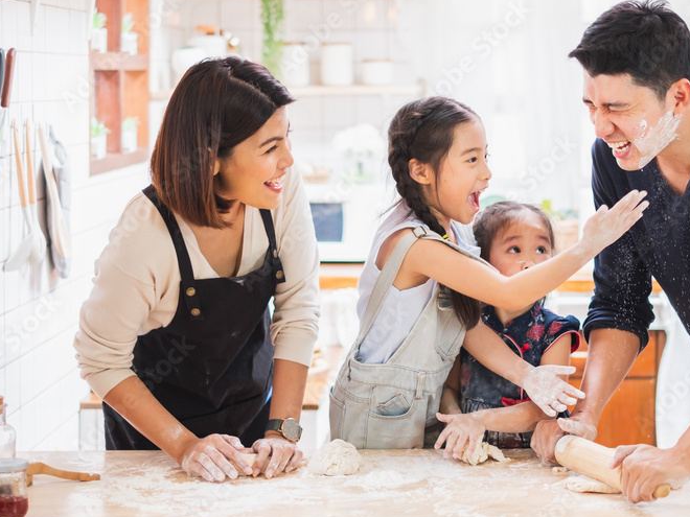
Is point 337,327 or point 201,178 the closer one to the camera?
point 201,178

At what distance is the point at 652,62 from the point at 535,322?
0.62 meters

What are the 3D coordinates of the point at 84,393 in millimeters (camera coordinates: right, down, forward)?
(-817, 422, 2942)

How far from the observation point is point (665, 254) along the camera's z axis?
161cm

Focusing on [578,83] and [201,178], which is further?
[578,83]

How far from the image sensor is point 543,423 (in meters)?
1.59

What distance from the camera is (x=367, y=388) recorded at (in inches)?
66.6

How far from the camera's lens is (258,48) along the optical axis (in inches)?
166

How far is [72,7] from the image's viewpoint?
2.73 m

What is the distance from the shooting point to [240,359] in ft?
5.92

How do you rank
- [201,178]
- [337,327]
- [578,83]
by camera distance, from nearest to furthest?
[201,178] < [337,327] < [578,83]

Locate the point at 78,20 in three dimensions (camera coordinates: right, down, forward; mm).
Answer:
(-800, -718, 2782)

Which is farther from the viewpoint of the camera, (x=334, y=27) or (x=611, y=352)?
(x=334, y=27)

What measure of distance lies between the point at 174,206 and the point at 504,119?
2.85 metres

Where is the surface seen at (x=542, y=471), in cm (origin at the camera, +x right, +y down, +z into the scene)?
(32, 35, 150)

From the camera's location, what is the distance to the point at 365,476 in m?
1.47

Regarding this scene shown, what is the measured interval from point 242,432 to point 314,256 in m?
0.38

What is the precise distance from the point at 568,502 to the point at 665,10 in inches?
31.0

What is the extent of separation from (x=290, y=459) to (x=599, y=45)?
842 mm

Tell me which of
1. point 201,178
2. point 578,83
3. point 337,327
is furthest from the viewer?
point 578,83

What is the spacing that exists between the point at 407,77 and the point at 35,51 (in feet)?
6.80

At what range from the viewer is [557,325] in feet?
6.01

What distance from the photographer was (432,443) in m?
1.75
